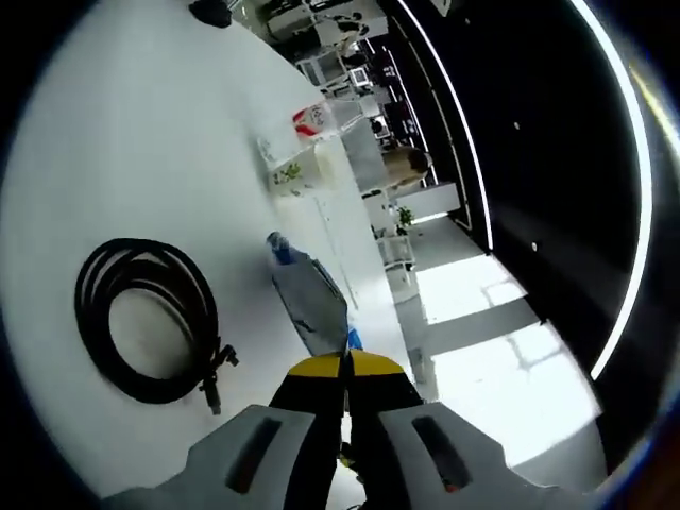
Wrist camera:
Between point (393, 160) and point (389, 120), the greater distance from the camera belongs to point (389, 120).
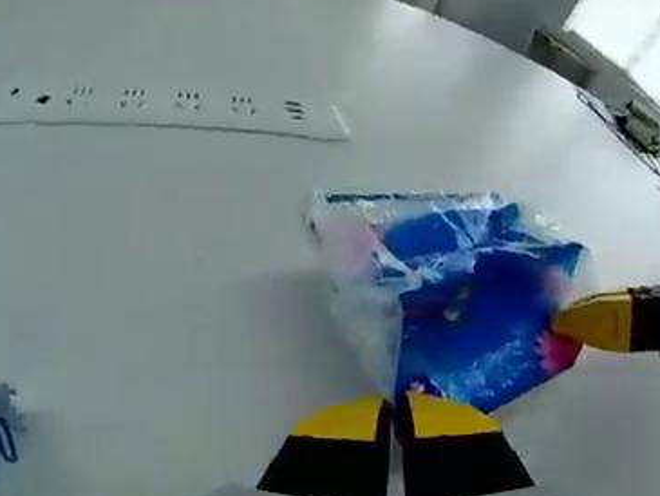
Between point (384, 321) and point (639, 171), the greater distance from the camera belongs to point (639, 171).
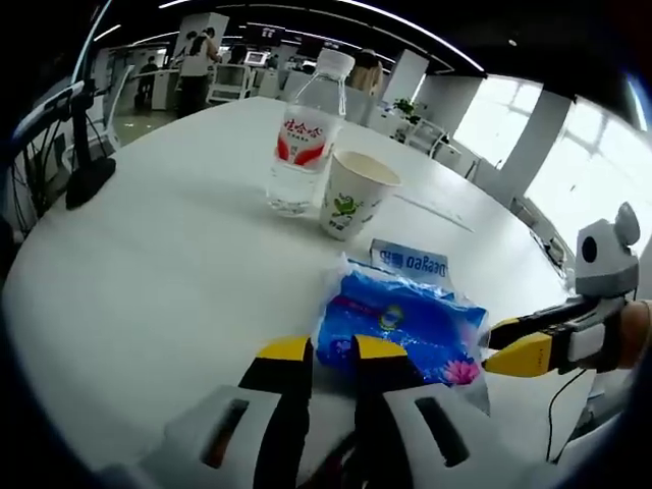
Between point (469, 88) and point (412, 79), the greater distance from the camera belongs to point (412, 79).
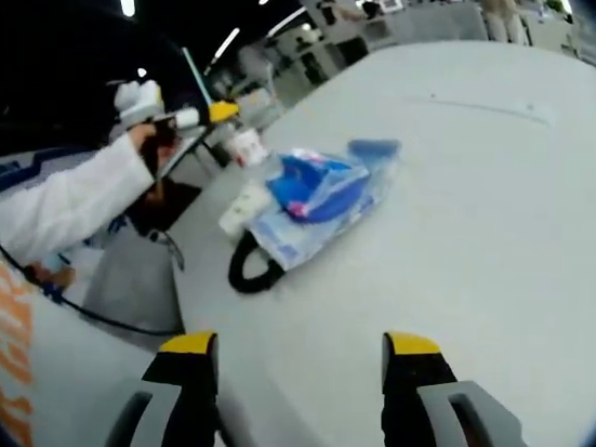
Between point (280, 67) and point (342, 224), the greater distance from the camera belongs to point (280, 67).
